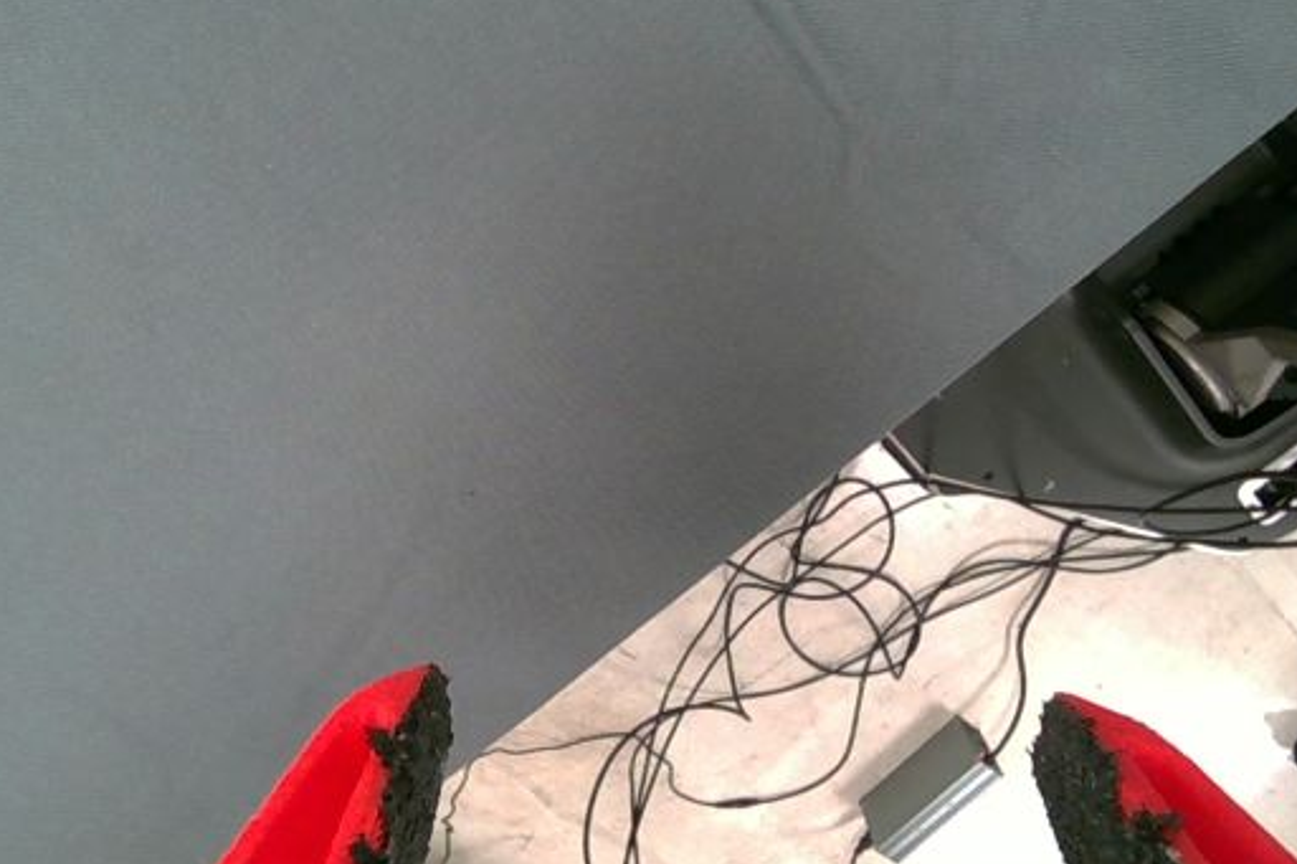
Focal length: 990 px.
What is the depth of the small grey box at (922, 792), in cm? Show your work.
Actual size ≈ 21.8 cm
Edge pixels: (870, 838), (981, 741)
Apparent size = sqrt((981 - 870)^2 + (838 - 741)^2) = 147 px
Depth = focal length * actual size / apparent size = 990 * 21.8 / 147 = 146.8 cm
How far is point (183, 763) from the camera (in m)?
0.281
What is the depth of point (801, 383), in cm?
24.3
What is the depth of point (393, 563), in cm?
25.8
